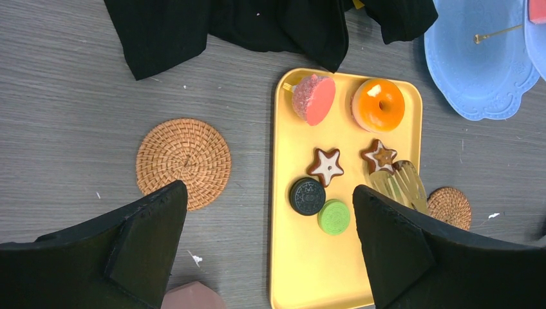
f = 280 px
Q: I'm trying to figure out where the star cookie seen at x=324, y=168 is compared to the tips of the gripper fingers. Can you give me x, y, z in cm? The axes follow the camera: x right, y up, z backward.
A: (6.6, 0.2, -19.1)
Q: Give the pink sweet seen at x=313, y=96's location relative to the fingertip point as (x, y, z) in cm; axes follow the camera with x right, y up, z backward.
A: (4.5, 8.0, -13.8)
